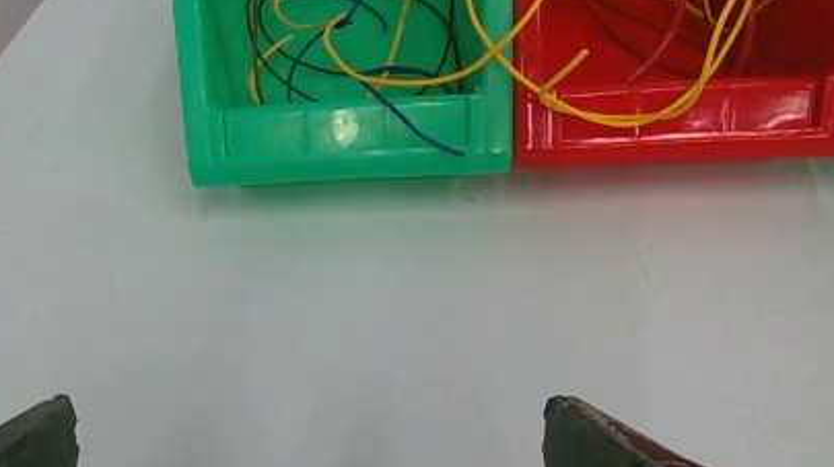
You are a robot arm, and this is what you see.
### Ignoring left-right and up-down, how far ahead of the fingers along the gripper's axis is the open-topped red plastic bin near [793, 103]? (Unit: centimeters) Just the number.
15.6

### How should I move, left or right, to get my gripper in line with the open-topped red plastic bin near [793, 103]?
right

